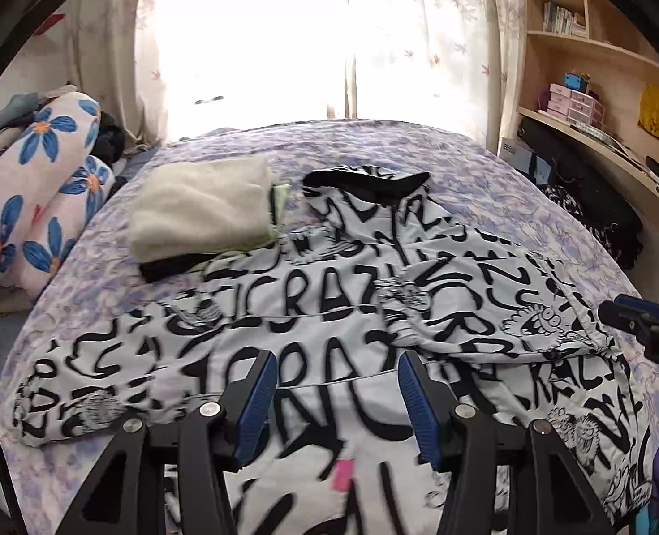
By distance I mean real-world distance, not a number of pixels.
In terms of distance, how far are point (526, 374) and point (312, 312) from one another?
0.29 metres

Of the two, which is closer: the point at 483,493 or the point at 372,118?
the point at 483,493

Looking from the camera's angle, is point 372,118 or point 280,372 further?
point 372,118

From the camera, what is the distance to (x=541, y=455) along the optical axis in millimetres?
43

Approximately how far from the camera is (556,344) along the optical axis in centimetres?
27.7

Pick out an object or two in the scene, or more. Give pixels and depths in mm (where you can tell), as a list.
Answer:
- large garment (335, 297): 368 mm
- black collar (362, 181): 533 mm
- bright curtained window (264, 51)
- bed (492, 173): 712 mm
- small pink tag (343, 474): 190 mm

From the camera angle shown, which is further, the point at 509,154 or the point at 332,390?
the point at 509,154

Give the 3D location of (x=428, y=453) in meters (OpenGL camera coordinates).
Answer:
(0.028, -0.051, -0.061)

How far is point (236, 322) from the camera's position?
1.054ft

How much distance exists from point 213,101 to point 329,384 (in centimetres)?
137.1

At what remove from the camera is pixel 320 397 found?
248mm

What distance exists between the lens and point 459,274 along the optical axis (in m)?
0.39

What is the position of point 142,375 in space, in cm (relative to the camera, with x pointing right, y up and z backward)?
(-23.4, -12.9, -26.6)

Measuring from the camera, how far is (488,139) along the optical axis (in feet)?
3.66

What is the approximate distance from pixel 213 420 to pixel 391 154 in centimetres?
86.1

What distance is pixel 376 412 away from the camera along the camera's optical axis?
23.6 centimetres

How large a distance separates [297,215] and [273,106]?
0.94m

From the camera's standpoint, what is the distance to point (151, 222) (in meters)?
0.39
